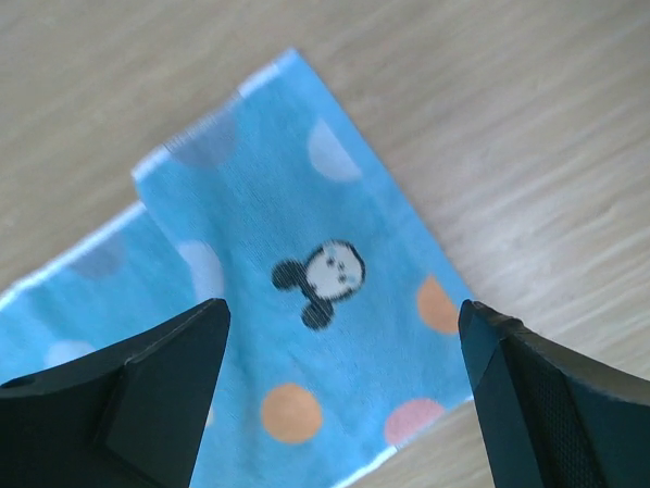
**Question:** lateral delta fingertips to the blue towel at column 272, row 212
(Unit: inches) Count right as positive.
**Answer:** -1.9

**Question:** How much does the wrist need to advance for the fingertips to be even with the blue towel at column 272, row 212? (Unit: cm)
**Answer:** 12.4

